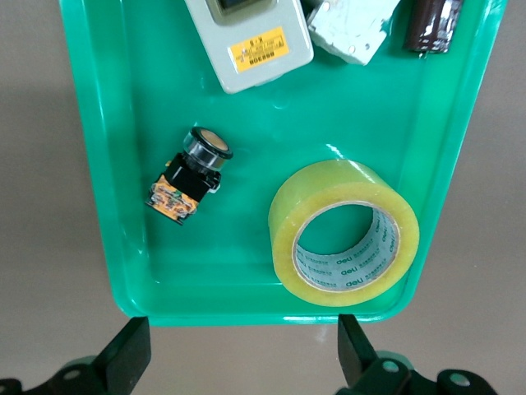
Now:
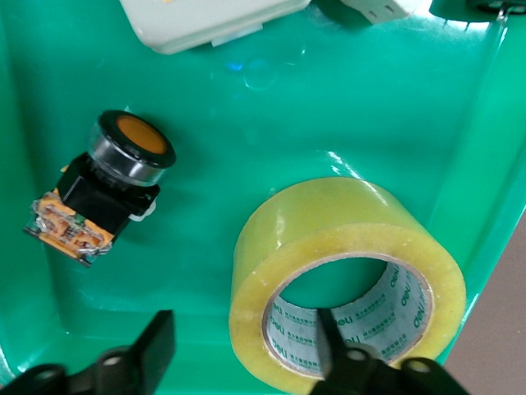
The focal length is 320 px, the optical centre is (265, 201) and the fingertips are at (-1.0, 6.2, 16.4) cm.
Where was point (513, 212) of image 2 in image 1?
[446, 173]
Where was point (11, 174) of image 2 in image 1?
[131, 170]
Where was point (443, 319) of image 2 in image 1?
[406, 244]
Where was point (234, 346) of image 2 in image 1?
[276, 270]
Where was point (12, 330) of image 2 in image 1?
[130, 273]
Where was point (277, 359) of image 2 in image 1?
[303, 278]
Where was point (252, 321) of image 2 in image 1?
[287, 251]
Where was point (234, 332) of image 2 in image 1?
[275, 259]
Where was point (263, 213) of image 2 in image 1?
[287, 185]
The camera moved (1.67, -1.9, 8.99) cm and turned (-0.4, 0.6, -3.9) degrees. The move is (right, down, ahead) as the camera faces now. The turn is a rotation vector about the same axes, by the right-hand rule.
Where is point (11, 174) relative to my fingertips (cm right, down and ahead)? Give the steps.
Match in image 1: (131, 170)
Lens distortion: small
Without the rotation = (131, 170) rotated by (0.4, -0.6, 3.9) degrees = (129, 158)
Shift in x = 129 - 11 = 118 px
Pixels from centre = 129 - 265 = -136 px
Depth = (focal length * move right - pixels from centre * move ahead) / shift = (320 * 1.67 - (-136) * 8.99) / 118 = (534.4 - (-1222.64)) / 118 = 1757.04 / 118 = 14.9 cm
Right of the camera ≈ -12.0 cm
Down from the camera ≈ -1.3 cm
From the fingertips = (right, down, depth) - fingertips = (-12.0, -1.3, 14.9) - (-1.0, 6.2, 16.4) = (-11.0, -7.5, -1.5) cm
Between the fingers? no
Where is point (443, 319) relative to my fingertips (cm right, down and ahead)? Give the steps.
Match in image 1: (406, 244)
Lens distortion: small
Without the rotation = (406, 244) rotated by (0.4, -0.6, 3.9) degrees = (399, 251)
Shift in y = 251 - 319 = -68 px
Pixels from centre = 251 - 201 = 50 px
Depth = (focal length * move down - pixels from centre * move ahead) / shift = (320 * (-1.9) - 50 * 8.99) / (-68) = (-608 - 449.5) / (-68) = -1057.5 / (-68) = 15.6 cm
Right of the camera ≈ 8.8 cm
Down from the camera ≈ 5.9 cm
From the fingertips = (right, down, depth) - fingertips = (8.8, 5.9, 15.6) - (-1.0, 6.2, 16.4) = (9.8, -0.3, -0.8) cm
Between the fingers? no
